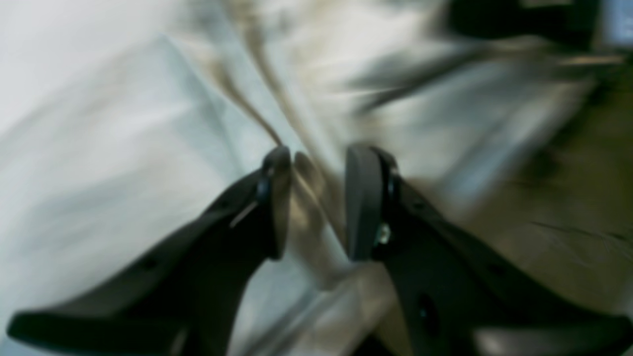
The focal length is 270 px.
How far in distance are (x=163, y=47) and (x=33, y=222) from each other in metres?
0.107

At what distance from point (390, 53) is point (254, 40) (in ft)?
0.232

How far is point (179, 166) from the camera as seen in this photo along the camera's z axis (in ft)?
0.426

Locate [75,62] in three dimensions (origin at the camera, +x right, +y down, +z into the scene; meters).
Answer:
(-0.129, -0.062, 0.138)

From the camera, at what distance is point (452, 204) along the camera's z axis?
0.140 meters

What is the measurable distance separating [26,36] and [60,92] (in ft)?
0.134

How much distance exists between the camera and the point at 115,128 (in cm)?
13.5

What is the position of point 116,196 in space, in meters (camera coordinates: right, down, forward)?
(-0.096, 0.007, 0.124)

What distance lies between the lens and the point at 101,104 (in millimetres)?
137

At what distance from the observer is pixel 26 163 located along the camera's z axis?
12.9cm

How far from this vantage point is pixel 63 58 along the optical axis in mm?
139

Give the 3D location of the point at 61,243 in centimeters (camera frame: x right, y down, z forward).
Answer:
(-11.9, 2.8, 12.1)

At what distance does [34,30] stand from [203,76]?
0.099 metres

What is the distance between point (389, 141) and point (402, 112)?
0.68 inches

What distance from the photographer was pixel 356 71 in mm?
139

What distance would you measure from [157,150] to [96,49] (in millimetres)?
69

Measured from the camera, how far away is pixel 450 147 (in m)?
0.143

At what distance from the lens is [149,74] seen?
141 mm
